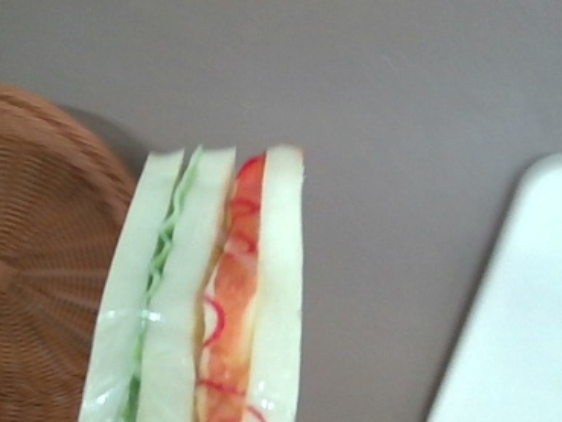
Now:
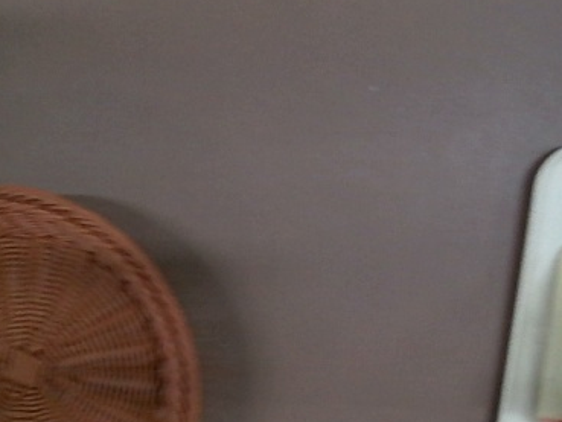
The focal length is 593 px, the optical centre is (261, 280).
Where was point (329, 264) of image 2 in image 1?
[311, 225]
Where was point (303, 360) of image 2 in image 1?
hidden
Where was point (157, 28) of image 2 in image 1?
out of view
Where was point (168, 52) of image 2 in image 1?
out of view
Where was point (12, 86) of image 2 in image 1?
out of view
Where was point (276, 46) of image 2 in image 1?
out of view
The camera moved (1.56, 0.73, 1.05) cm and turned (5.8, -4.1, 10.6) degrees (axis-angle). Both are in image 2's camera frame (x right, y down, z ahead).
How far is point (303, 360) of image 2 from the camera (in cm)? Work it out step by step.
Same point in image 1: hidden, so can't triangulate
Depth ≈ 47.0 cm
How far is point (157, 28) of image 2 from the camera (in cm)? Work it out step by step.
Same point in image 1: out of view, so can't triangulate
Depth ≈ 44.5 cm
